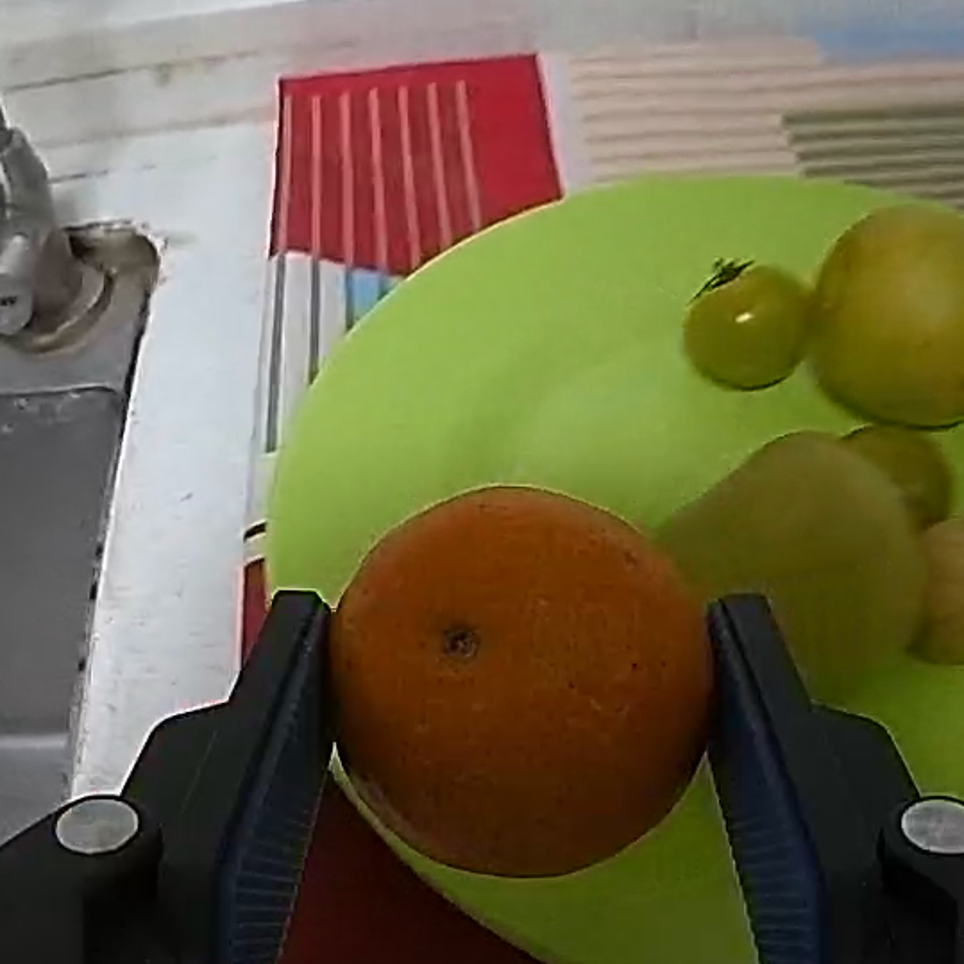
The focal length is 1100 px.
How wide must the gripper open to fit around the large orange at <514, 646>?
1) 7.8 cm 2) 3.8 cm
2)

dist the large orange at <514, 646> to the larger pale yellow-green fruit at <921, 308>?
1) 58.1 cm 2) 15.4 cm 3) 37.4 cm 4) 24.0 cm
2)

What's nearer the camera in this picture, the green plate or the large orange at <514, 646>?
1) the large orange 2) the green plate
1)

